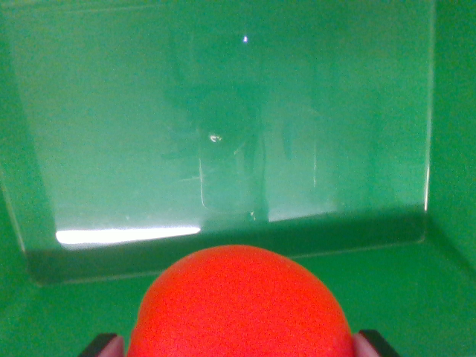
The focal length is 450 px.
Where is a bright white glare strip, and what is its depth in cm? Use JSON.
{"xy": [126, 236], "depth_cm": 37.8}
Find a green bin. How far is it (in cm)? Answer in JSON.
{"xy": [446, 148], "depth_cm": 35.4}
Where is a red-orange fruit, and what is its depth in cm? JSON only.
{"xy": [239, 305], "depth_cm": 12.0}
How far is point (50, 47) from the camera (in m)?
0.328
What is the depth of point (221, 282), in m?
0.126
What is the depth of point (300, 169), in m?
0.369
